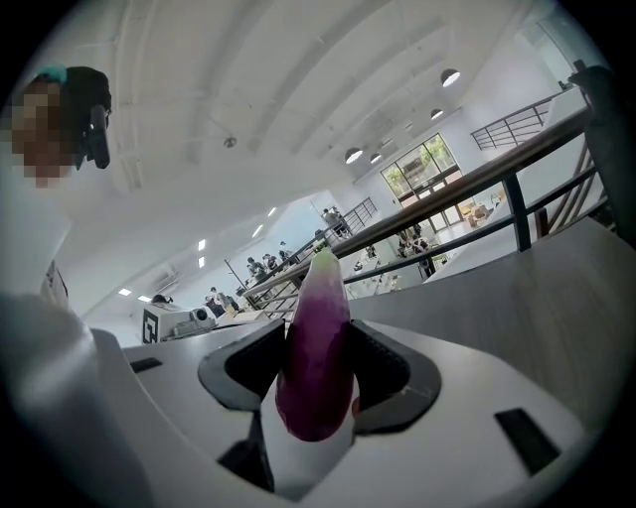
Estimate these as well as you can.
### the eggplant at (316, 347) vs the spot at (407, 121), which is further away
The spot at (407, 121).

### Determine whether the spot at (311, 122) is located at a distance greater than 7.7 m from the camera. Write 1 for yes and 0 for no.
0

### Looking at this photo, what's the depth of the spot at (241, 130)?
2.32 m.

### How far into the scene is the spot at (228, 192), counting from the camera?
2.51 m.

### Any idea how far the spot at (407, 121) is from the eggplant at (316, 347)?
7.27 m.

### Hey, which is nearer the camera, the spot at (312, 336) or the spot at (409, 168)?
The spot at (312, 336).

